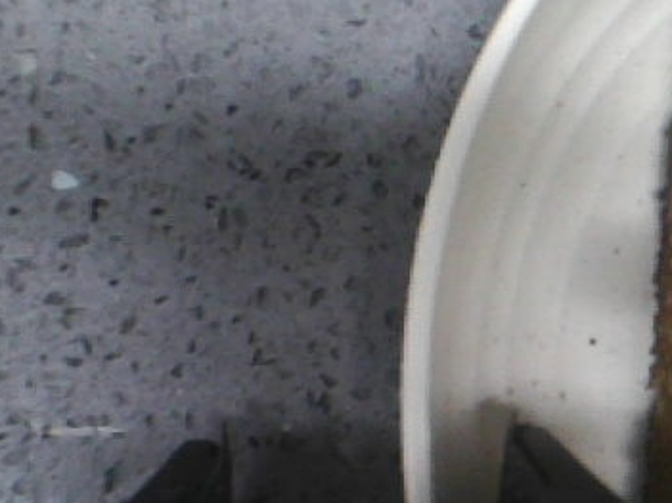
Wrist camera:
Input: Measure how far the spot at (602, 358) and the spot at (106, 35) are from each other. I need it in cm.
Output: Straight line: 8.5 centimeters.
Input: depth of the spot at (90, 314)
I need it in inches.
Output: It's 5.1 inches away.
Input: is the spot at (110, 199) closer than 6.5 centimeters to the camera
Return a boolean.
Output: False
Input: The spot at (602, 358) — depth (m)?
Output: 0.135 meters or so.
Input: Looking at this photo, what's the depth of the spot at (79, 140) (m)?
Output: Around 0.134 meters.
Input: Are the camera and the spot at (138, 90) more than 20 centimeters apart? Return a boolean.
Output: False
